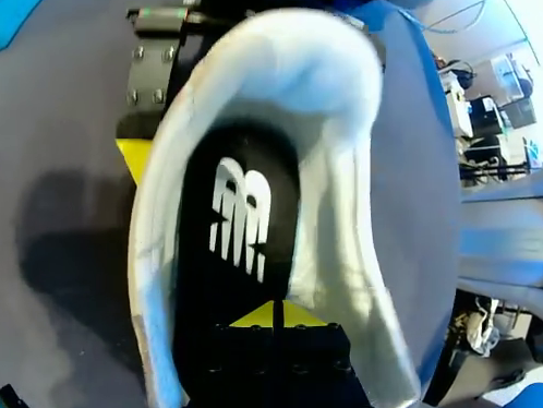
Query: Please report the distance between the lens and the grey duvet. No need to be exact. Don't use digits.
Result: not in frame
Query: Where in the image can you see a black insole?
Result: <232, 220>
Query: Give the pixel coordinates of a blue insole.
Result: no blue insole visible
